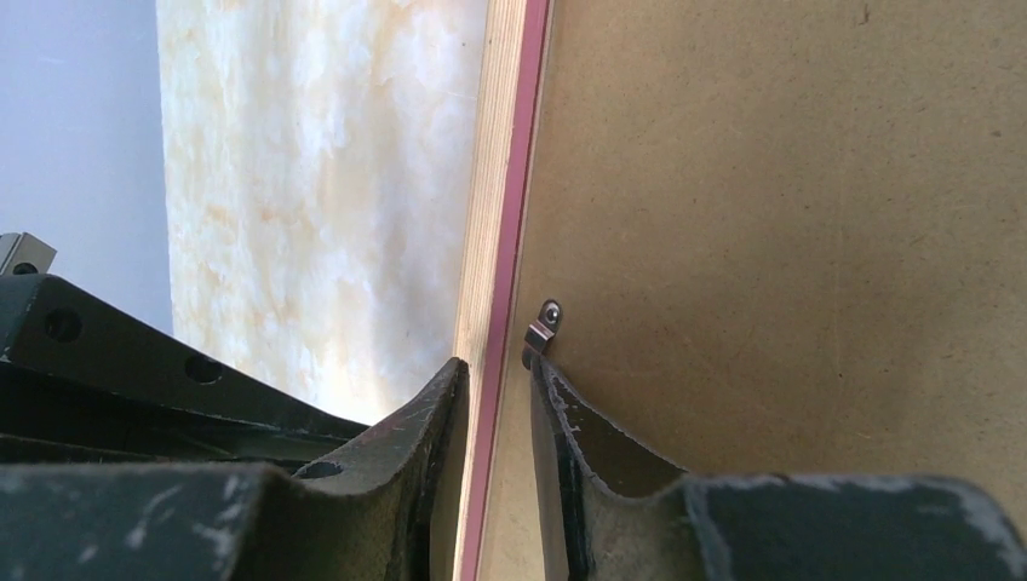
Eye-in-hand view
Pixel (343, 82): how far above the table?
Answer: approx. 0.000 m
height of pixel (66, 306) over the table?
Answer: approx. 0.110 m
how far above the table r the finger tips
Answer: approx. 0.021 m
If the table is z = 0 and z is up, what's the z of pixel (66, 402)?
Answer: approx. 0.112 m
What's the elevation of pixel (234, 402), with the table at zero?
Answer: approx. 0.078 m
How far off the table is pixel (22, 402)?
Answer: approx. 0.119 m
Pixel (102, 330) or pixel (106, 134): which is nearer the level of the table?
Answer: pixel (106, 134)
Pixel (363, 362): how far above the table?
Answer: approx. 0.000 m
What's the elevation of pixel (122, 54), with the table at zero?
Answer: approx. 0.017 m
